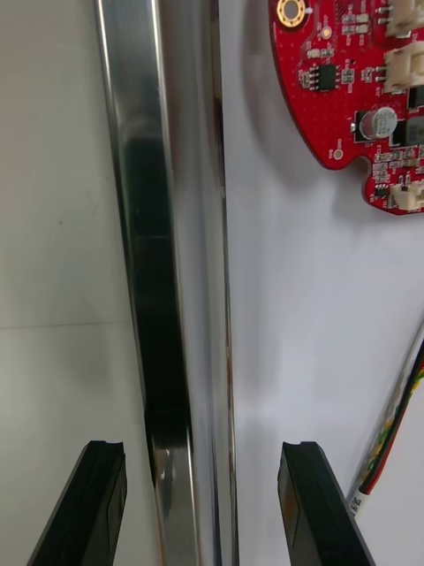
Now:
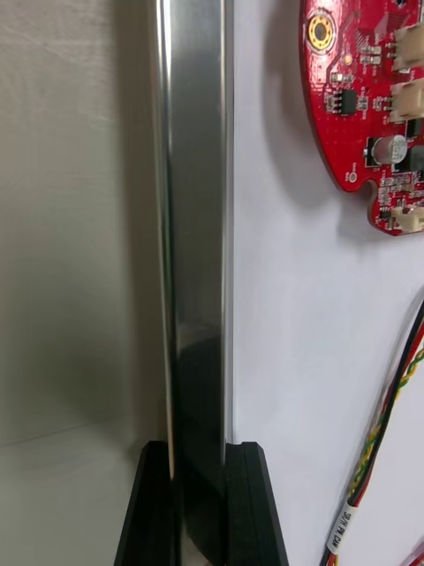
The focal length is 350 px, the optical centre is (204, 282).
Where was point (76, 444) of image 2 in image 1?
out of view
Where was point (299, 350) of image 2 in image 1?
out of view
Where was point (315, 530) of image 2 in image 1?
out of view
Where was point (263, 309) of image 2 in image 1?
out of view
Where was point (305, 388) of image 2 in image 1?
out of view
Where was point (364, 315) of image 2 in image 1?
out of view
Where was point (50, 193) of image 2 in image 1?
out of view
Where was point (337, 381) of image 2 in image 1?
out of view
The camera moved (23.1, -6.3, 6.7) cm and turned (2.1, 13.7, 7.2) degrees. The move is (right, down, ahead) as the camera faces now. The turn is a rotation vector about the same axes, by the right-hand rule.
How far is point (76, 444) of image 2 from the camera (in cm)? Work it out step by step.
In image 1: out of view, so can't triangulate
Estimated depth ≈ 9.8 cm
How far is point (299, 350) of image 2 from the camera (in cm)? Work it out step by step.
In image 1: out of view, so can't triangulate
Estimated depth ≈ 11.7 cm
